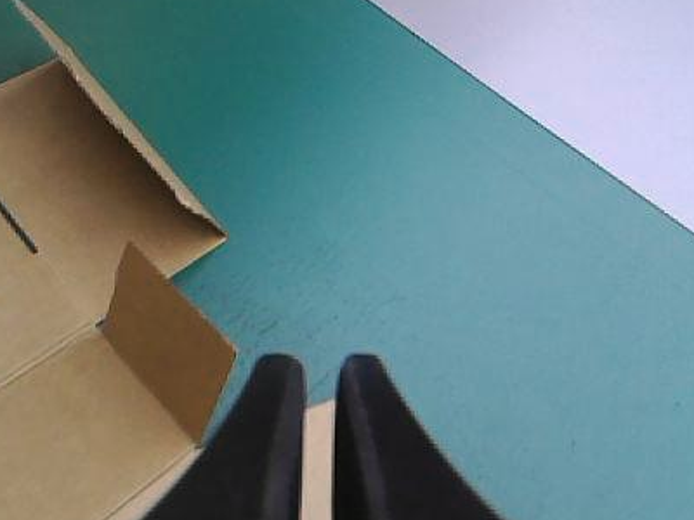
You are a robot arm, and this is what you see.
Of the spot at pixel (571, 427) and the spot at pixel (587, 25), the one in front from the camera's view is the spot at pixel (571, 427).
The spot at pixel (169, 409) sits 50.8cm from the camera.
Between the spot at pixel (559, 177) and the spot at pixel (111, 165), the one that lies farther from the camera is the spot at pixel (559, 177).
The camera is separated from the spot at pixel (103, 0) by 62.5cm.
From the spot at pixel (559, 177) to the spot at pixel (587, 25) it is 91.8cm.
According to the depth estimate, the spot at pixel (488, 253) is 61.8cm from the camera.
